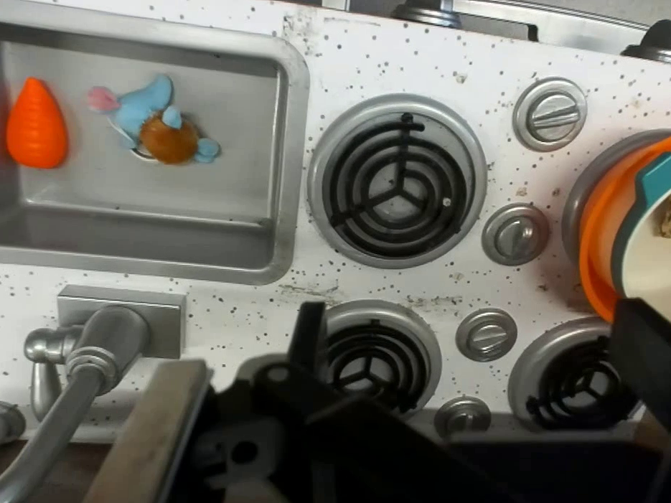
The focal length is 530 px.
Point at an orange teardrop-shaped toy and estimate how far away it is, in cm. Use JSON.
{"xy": [37, 125], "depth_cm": 43.9}
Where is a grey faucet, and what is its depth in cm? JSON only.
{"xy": [115, 333], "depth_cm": 40.3}
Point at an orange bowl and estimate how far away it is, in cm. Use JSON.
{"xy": [589, 270], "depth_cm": 37.6}
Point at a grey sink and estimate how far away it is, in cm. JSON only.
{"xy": [138, 263], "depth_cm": 42.9}
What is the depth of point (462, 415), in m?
0.482
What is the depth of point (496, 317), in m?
0.449
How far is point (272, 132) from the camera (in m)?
0.459
